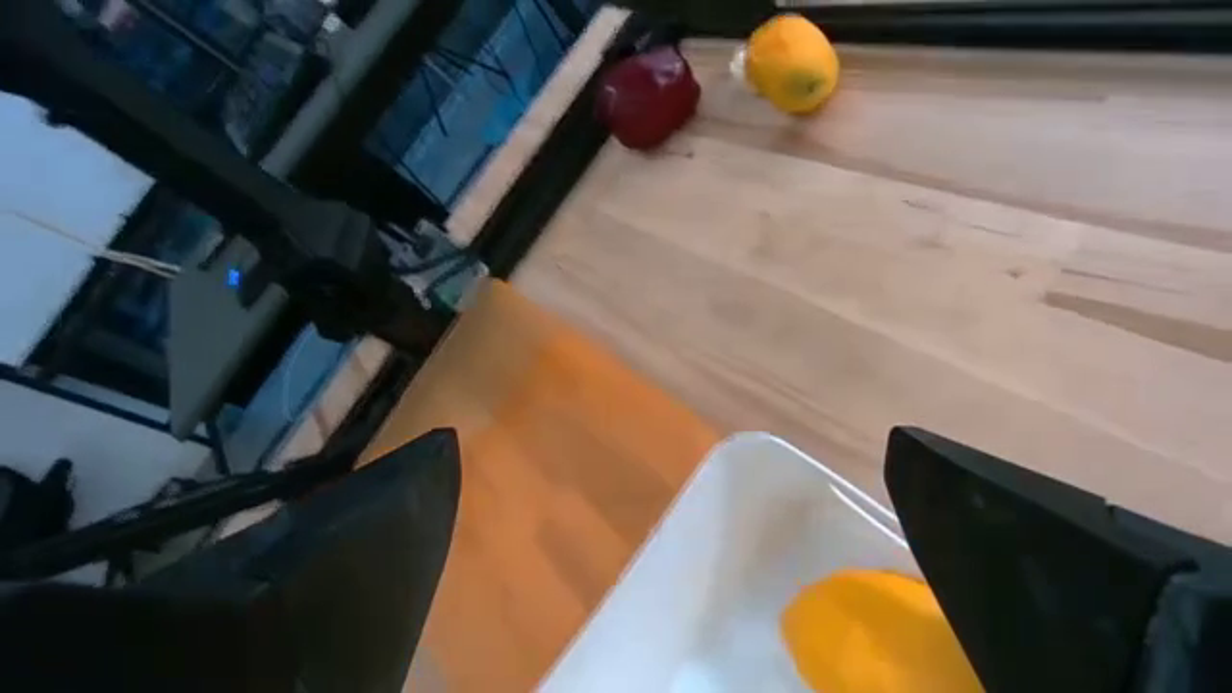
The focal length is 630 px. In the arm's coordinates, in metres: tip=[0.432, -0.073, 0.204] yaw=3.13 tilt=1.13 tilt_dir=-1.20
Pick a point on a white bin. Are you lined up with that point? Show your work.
White bin: pixel (767, 522)
Going straight down, the gripper lands at: (994, 647)
Gap right in the picture: about -0.069 m
Gap up in the picture: about 0.054 m
Picture right, in the arm's axes = (cos(yaw), sin(yaw)) = (cos(3.13), sin(3.13)) = (-1.000, 0.012)
Picture up, in the arm's axes = (-sin(yaw), cos(yaw)) = (-0.012, -1.000)
Move = gap right * picture right + gap up * picture up = -0.069 * (-1.000, 0.012) + 0.054 * (-0.012, -1.000) = (0.068, -0.055) m
New position = tip + move = (0.432, -0.073) + (0.068, -0.055) = (0.500, -0.128) m
Distance to move = sqrt(0.068^2 + (-0.055)^2) = 0.087 m
Lined up (within 0.02 m)? 0.087 >= 0.02, so no
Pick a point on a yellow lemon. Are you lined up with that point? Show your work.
Yellow lemon: pixel (790, 54)
Going straight down, the gripper lands at: (994, 647)
Gap right in the picture: about 0.001 m
Gap up in the picture: about 0.347 m
Picture right, in the arm's axes = (cos(yaw), sin(yaw)) = (cos(3.13), sin(3.13)) = (-1.000, 0.012)
Picture up, in the arm's axes = (-sin(yaw), cos(yaw)) = (-0.012, -1.000)
Move = gap right * picture right + gap up * picture up = 0.001 * (-1.000, 0.012) + 0.347 * (-0.012, -1.000) = (-0.005, -0.347) m
New position = tip + move = (0.432, -0.073) + (-0.005, -0.347) = (0.427, -0.420) m
Distance to move = sqrt((-0.005)^2 + (-0.347)^2) = 0.347 m
Lined up (within 0.02 m)? 0.347 >= 0.02, so no
